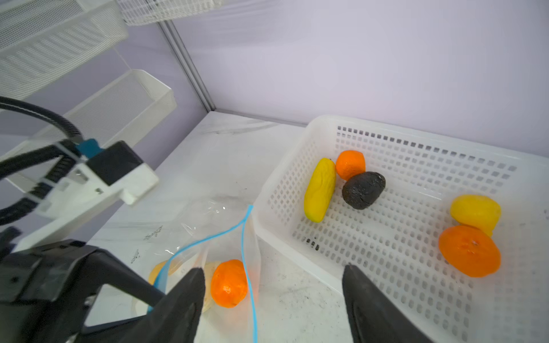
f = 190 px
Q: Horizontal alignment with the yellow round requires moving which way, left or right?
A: Right
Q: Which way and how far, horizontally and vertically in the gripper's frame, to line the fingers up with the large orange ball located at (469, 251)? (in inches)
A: Right by 10.3 inches, then down by 4.7 inches
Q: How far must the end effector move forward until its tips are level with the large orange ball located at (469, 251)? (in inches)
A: About 4.5 inches
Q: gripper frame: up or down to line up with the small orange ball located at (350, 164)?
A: Down
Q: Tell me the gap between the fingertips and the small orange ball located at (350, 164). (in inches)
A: About 12.5 inches
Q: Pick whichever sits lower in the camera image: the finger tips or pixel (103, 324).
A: Pixel (103, 324)
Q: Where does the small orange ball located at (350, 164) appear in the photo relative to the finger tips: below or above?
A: Above
